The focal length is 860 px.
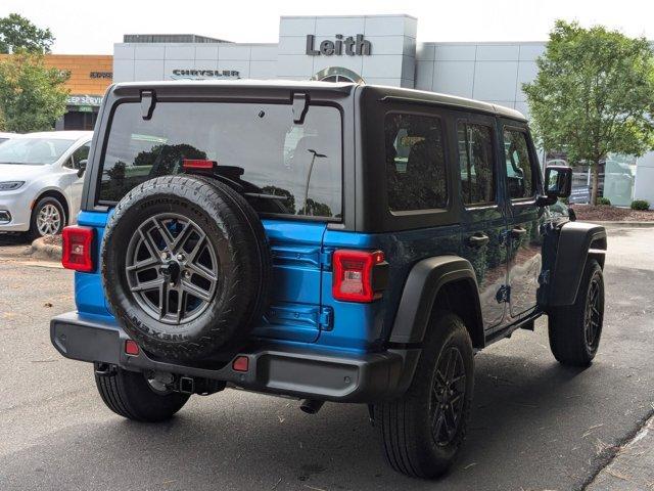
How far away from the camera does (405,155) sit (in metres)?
4.10

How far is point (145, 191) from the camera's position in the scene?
378cm

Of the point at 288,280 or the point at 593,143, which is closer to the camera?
the point at 288,280

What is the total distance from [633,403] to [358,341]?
277 centimetres

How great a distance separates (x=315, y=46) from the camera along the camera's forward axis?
35.5m

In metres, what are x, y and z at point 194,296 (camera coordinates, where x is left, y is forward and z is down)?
(0.59, 3.79, 0.22)

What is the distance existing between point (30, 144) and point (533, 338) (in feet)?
29.2

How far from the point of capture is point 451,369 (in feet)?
14.1

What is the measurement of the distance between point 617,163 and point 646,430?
2758 centimetres

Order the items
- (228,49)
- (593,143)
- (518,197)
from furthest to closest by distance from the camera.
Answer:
(228,49), (593,143), (518,197)

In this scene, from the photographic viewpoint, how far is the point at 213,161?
4.07 meters

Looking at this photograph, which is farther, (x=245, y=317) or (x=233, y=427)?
(x=233, y=427)

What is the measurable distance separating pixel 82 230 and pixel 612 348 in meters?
4.86

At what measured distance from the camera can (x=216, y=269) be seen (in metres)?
3.69

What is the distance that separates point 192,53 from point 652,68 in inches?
877

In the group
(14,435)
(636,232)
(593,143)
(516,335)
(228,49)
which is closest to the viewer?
(14,435)

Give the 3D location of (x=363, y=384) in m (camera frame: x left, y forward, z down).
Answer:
(-0.15, 3.61, 0.59)

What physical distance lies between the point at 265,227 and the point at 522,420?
2354 mm

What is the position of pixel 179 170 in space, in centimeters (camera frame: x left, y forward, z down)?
(73, 421, -37)

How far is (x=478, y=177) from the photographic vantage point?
4.93 metres

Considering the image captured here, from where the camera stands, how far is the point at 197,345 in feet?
12.2

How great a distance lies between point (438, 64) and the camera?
3431 cm

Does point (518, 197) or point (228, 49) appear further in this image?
point (228, 49)
